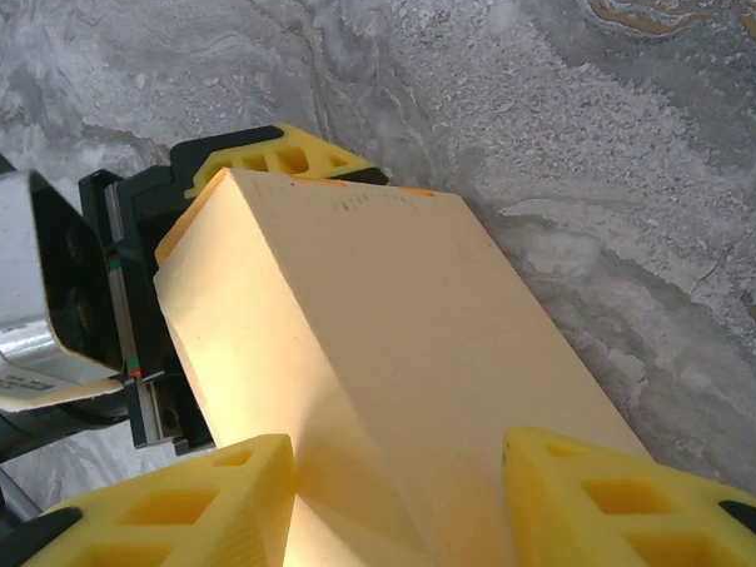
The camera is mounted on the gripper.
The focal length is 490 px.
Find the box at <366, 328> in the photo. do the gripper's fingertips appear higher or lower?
lower

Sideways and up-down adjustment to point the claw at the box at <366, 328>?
0.3 in left, 0.6 in up

